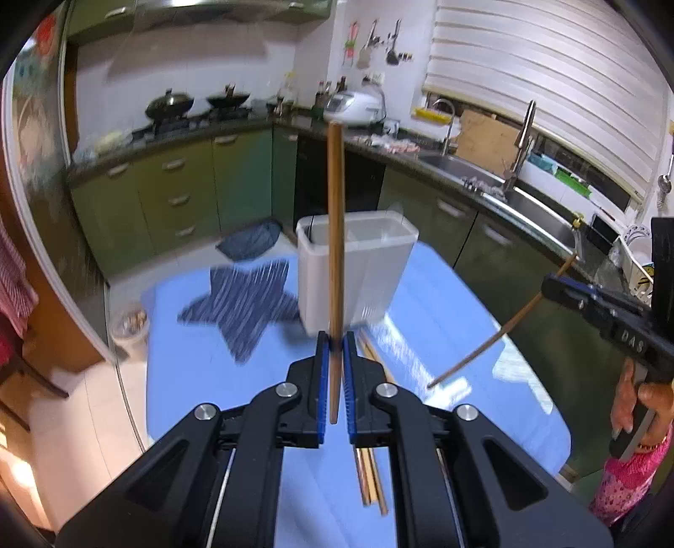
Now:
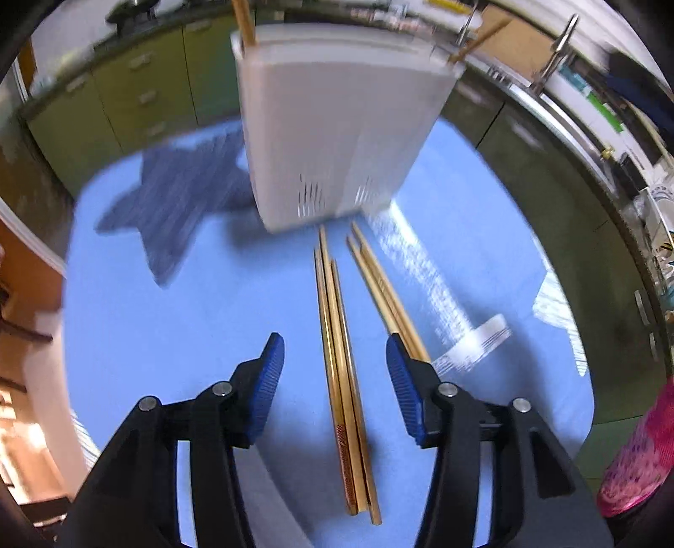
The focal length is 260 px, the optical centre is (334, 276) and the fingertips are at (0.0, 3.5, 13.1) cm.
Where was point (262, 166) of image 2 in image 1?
[313, 303]
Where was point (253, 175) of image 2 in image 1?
[304, 306]
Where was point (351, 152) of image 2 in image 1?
[359, 290]
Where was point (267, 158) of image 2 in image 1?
[316, 299]
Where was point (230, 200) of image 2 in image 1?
[282, 314]
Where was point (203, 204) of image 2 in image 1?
[265, 315]
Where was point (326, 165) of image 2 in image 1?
[346, 297]
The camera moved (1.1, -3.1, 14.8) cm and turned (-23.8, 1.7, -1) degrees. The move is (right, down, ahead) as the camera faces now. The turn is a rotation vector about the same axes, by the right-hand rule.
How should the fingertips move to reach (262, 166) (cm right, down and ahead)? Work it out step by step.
Match in image 1: (313, 303)
Lens distortion: too large to triangulate
Depth by eye ≈ 15.1 cm
Right of the camera ≈ -4.6 cm
Down from the camera ≈ -7.1 cm
From the fingertips = (right, down, depth) − fingertips = (-4.6, -7.1, 15.1) − (0.0, 3.5, 13.1) = (-4.6, -10.6, 2.0) cm
Between the fingers? no
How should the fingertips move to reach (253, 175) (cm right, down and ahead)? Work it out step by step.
Match in image 1: (304, 306)
Lens distortion: too large to triangulate
Depth by eye ≈ 17.1 cm
Right of the camera ≈ -5.9 cm
Down from the camera ≈ -7.3 cm
From the fingertips = (right, down, depth) − fingertips = (-5.9, -7.3, 17.1) − (0.0, 3.5, 13.1) = (-5.9, -10.8, 4.0) cm
Between the fingers? no
